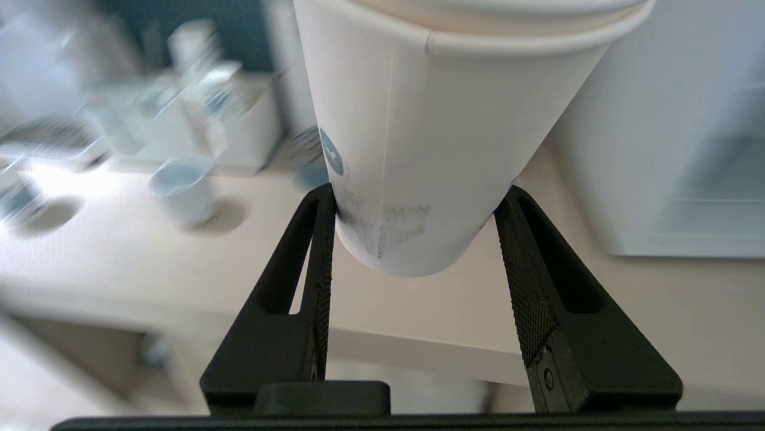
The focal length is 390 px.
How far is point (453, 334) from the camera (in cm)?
42.7
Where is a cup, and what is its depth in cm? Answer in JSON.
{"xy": [179, 181], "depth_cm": 54.2}
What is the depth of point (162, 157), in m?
0.67
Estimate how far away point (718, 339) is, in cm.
41.4
